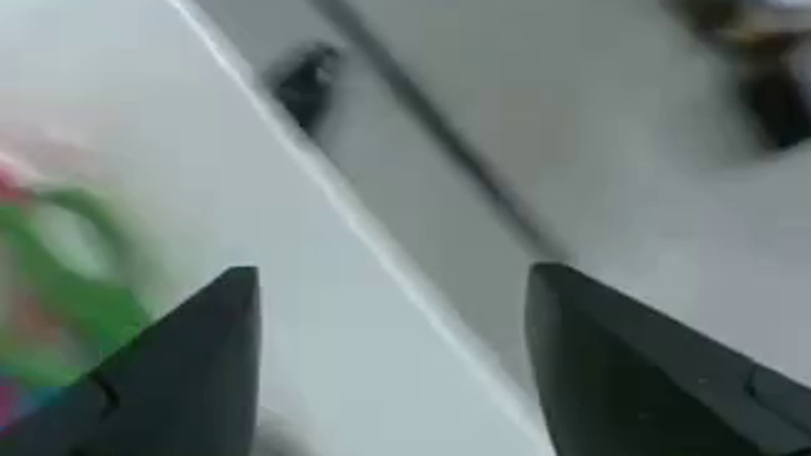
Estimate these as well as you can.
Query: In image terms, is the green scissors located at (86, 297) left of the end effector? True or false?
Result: true
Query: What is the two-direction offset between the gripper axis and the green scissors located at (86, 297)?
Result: left by 7 centimetres, down by 5 centimetres
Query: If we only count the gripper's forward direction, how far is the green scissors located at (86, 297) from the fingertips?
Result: 9 centimetres
